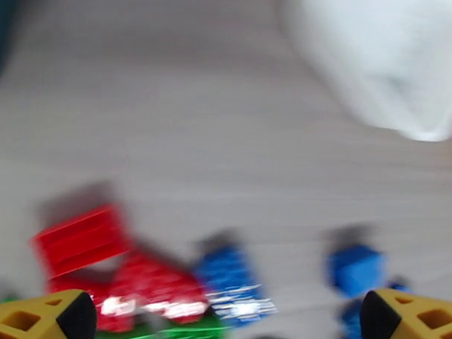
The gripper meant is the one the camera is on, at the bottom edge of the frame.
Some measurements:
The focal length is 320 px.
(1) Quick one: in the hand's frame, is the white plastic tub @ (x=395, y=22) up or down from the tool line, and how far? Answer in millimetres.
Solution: 97 millimetres up
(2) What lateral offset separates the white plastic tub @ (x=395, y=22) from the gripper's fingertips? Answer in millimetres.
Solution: 172 millimetres to the right
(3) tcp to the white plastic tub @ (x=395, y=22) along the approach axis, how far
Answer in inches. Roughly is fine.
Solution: ~9 inches
